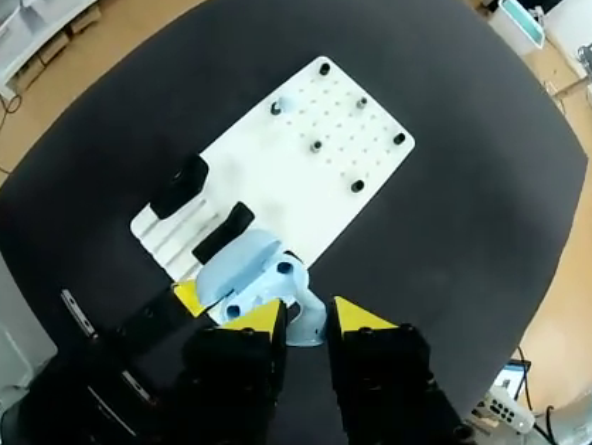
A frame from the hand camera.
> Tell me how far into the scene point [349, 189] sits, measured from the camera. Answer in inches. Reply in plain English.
The range from the camera to point [349, 189] is 12.2 inches.
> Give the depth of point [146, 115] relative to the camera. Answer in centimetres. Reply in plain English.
Point [146, 115] is at a depth of 29.5 centimetres.
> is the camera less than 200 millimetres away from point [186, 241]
nope
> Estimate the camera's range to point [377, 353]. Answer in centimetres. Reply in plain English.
The camera sees point [377, 353] at a depth of 7.9 centimetres.
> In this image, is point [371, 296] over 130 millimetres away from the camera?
yep
